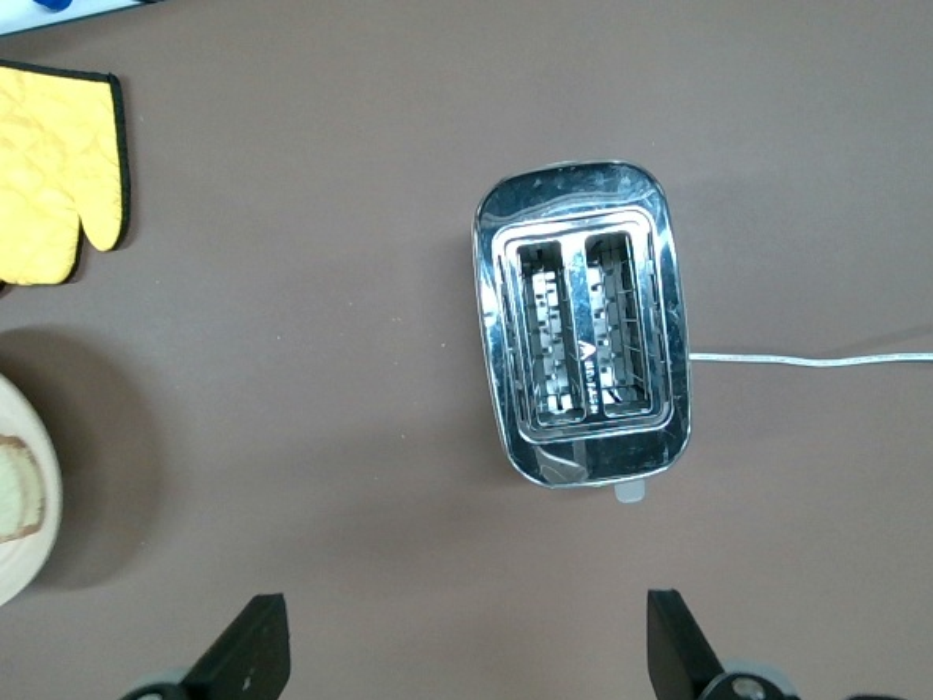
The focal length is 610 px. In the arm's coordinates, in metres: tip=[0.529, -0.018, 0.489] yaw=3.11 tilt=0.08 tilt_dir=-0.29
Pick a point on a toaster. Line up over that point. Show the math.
Toaster: pixel (585, 349)
Going straight down, the gripper lands at: (523, 418)
Offset right in the image ≈ 0.048 m
Offset up in the image ≈ 0.054 m
Image right, in the arm's axes = (cos(yaw), sin(yaw)) = (cos(3.11), sin(3.11)) = (-1.000, 0.032)
Image up, in the arm's axes = (-sin(yaw), cos(yaw)) = (-0.032, -1.000)
Move = offset right * image right + offset up * image up = 0.048 * (-1.000, 0.032) + 0.054 * (-0.032, -1.000) = (-0.050, -0.052) m
Target = tip + move = (0.529, -0.018) + (-0.050, -0.052) = (0.479, -0.070) m
Length of the move = sqrt((-0.050)^2 + (-0.052)^2) = 0.072 m
Lined up to begin with (within 0.02 m)? 0.072 >= 0.02, so no
